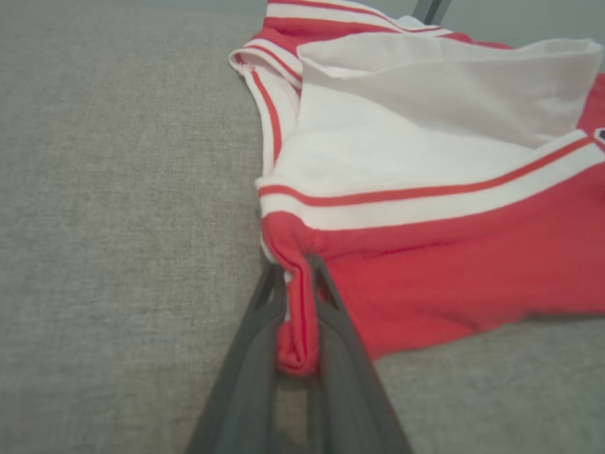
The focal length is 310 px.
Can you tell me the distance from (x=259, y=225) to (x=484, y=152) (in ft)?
0.349

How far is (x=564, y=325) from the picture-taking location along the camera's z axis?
0.351 ft

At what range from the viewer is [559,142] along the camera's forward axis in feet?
0.456

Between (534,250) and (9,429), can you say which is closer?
(9,429)

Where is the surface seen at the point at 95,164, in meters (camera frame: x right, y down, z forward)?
(-0.077, -0.024, 0.115)

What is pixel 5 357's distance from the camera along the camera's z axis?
7.4 cm

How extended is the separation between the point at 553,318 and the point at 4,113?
9.09 inches

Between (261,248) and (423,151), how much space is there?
8.3cm

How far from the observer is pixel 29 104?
0.130m

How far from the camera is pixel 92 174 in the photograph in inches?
4.39

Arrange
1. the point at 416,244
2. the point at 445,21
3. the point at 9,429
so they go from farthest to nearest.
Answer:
the point at 445,21 → the point at 416,244 → the point at 9,429

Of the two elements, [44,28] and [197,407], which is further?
[44,28]

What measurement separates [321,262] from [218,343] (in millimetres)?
37

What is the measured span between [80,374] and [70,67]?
0.501 ft

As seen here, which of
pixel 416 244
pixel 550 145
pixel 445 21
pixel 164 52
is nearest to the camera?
pixel 416 244

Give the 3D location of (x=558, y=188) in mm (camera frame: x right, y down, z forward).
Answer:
(108, -17, 128)

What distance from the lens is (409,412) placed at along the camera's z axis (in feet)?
0.272

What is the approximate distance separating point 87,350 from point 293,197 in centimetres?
7.4

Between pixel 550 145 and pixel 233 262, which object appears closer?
pixel 233 262

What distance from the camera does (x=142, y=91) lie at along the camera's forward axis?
0.146 meters

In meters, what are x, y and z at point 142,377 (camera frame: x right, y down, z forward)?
(-0.042, 0.039, 0.077)

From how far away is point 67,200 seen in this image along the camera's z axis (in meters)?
0.103

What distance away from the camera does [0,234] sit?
0.305ft
